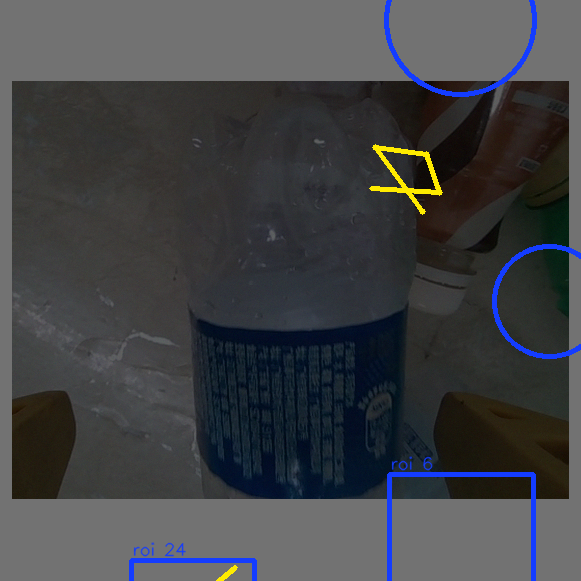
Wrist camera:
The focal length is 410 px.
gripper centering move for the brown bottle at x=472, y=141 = right 71 millimetres, then up 48 millimetres
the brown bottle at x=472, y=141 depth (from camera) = 134 millimetres
